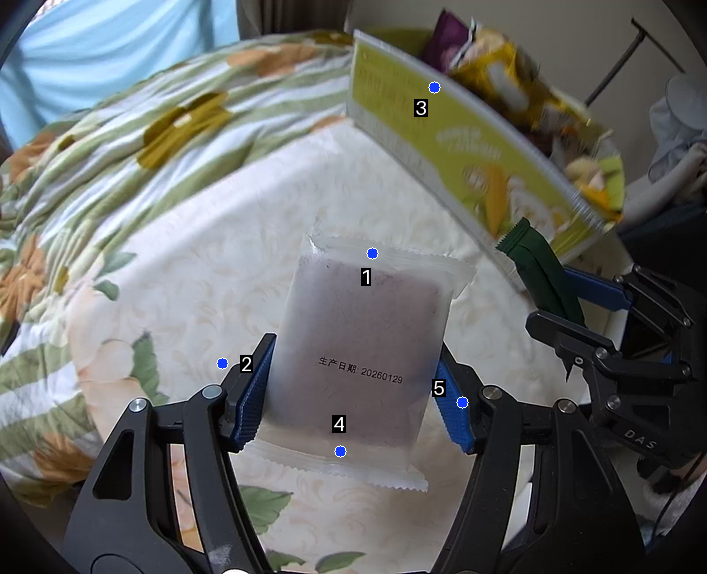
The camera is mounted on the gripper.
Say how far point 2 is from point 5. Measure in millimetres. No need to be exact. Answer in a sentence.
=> In the real scene, point 2 and point 5 are separated by 173 mm, point to point.
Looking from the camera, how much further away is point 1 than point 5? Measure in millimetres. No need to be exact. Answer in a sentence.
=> Along the optical axis, point 1 is offset behind point 5 by 29 mm.
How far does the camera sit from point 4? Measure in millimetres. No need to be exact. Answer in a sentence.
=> Point 4 sits 81 mm from the camera.
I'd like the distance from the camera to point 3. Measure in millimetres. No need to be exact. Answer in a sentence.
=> In this image, the depth of point 3 is roughly 186 mm.
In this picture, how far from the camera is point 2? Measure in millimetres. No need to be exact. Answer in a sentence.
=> The camera is separated from point 2 by 179 mm.
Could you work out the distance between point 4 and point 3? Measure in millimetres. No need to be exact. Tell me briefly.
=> Straight-line distance, point 4 to point 3: 254 mm.
